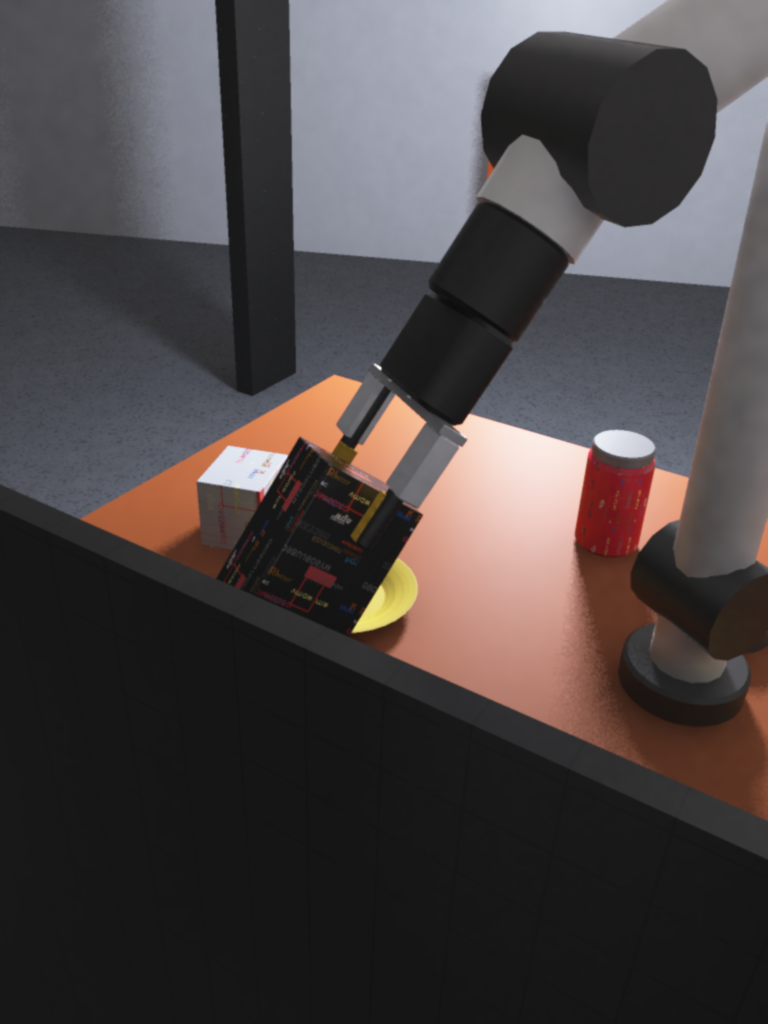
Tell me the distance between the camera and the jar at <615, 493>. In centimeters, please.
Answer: 104.8
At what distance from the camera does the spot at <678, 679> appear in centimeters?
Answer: 86.7
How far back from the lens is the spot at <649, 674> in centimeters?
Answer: 87.2
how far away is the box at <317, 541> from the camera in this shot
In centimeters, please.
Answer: 55.6
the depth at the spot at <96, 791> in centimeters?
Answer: 67.4
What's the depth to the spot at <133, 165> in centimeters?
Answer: 446.0
